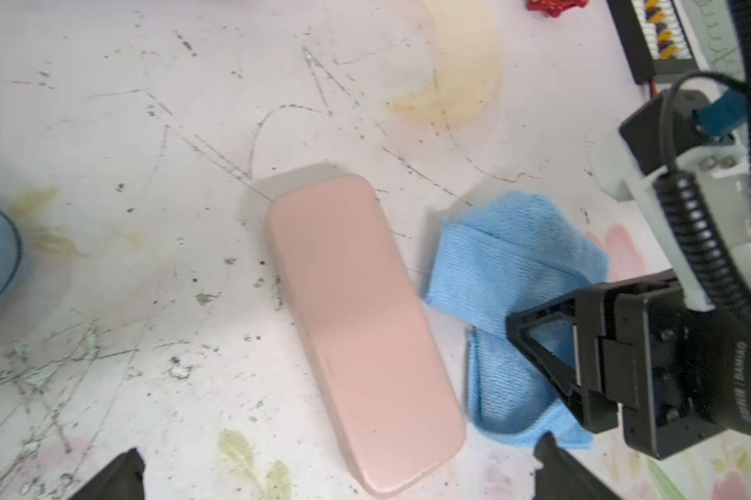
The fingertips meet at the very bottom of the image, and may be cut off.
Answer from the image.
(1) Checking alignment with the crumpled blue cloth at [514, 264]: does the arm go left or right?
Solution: With respect to the fingers, the crumpled blue cloth is located on the right.
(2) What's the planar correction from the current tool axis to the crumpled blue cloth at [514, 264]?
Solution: The alignment correction needed for the crumpled blue cloth at [514, 264] in the end effector's frame is 11.9 cm to the right and 4.8 cm down.
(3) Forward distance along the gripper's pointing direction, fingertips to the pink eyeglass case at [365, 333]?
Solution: In the gripper's forward direction, the gap from the tips to the pink eyeglass case measures 11.8 cm.
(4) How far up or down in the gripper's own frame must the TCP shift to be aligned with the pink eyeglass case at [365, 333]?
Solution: The TCP, moving up or down in the gripper's frame to center on the pink eyeglass case at [365, 333], needs to go 5.3 cm down.
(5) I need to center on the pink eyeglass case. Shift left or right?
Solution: The lateral correction needed for the pink eyeglass case is to the right.
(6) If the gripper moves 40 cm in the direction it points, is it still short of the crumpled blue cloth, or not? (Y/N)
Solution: N
